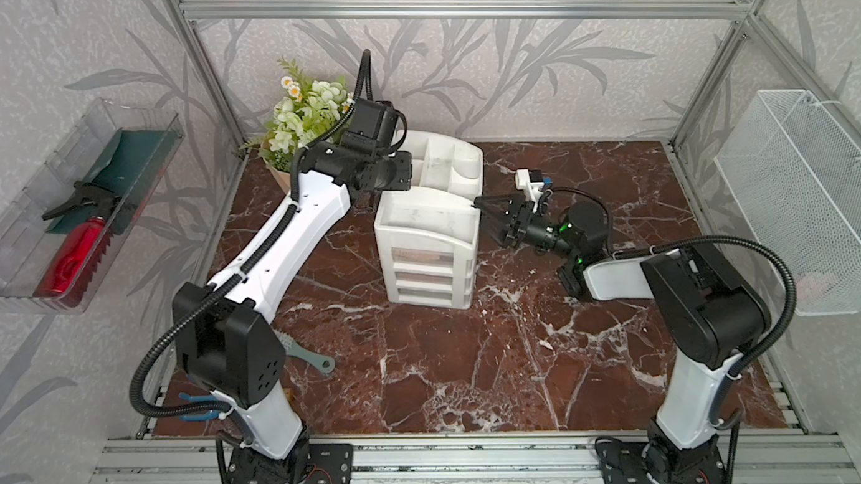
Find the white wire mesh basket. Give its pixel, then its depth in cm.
(849, 225), 61.8 cm
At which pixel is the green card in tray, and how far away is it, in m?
(134, 158), 0.777 m
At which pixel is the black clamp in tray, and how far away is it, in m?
(103, 200), 0.666 m
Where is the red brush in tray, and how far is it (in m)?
(68, 277), 0.566 m
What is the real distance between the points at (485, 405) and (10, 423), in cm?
68.9
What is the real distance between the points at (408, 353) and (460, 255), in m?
0.245
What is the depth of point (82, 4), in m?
0.734
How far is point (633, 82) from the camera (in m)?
1.143
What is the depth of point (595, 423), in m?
0.799
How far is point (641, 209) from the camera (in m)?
1.099
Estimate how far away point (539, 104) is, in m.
1.194
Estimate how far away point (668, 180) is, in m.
1.157
